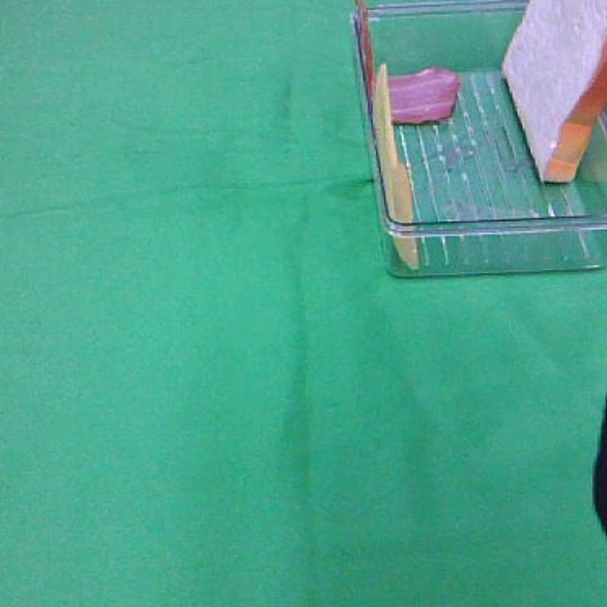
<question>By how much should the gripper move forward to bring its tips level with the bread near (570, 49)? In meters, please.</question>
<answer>0.349 m.</answer>
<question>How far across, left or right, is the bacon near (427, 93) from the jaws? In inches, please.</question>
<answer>4.1 in to the right, approximately.</answer>
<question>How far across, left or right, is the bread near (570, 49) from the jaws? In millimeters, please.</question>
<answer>167 mm to the right, approximately.</answer>
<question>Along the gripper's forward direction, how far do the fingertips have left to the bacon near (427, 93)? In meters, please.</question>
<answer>0.419 m from the fingertips.</answer>
